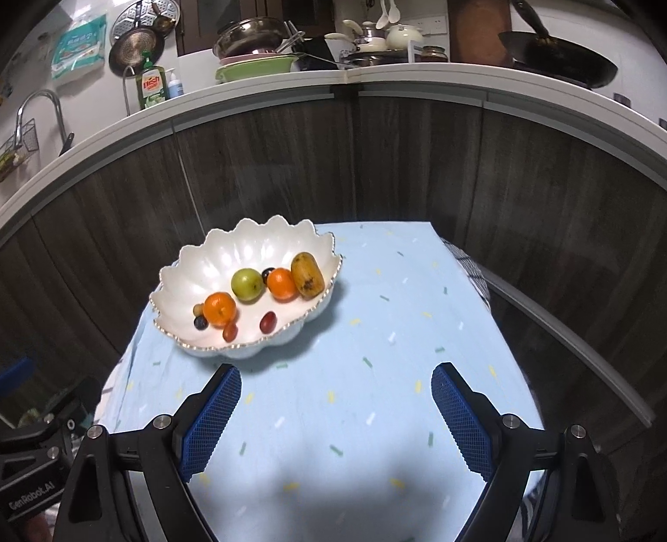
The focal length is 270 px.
deeper object, pixel (154, 213) vs pixel (276, 206) - pixel (276, 206)
pixel (410, 249) camera range - 468mm
pixel (242, 129) vs pixel (198, 282) nearer - pixel (198, 282)
pixel (324, 506) camera depth - 171mm
distance pixel (198, 282) to pixel (154, 213) - 243mm
pixel (327, 507) depth (from camera) - 170mm
point-to-point distance pixel (242, 129)–pixel (276, 206) - 223mm
spatial distance pixel (410, 249) to pixel (324, 506) - 414mm
